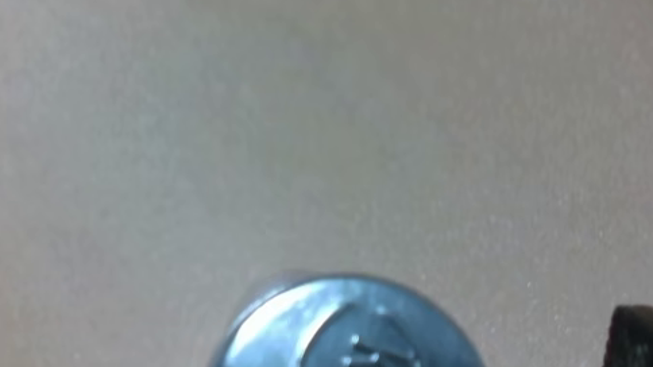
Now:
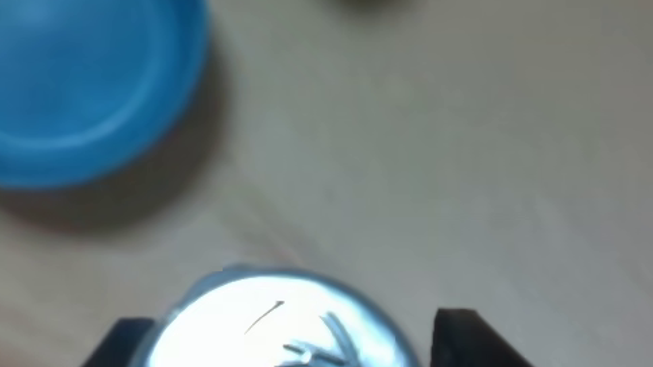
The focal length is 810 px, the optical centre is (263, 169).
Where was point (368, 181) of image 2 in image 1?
out of view
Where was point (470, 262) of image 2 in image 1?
out of view
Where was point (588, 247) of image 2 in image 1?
out of view
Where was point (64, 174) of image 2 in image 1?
out of view
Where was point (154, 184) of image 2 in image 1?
out of view
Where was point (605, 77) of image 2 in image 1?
out of view
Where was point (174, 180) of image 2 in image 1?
out of view
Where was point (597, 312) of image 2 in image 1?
out of view
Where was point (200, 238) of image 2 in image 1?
out of view
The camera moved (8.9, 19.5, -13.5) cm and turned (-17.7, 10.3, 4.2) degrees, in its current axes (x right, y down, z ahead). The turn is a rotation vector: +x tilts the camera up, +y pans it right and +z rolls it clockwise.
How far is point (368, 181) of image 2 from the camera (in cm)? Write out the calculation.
In image 1: out of view, so can't triangulate
Estimated depth ≈ 33.0 cm
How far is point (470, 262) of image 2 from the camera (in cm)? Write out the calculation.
In image 1: out of view, so can't triangulate
Estimated depth ≈ 33.7 cm
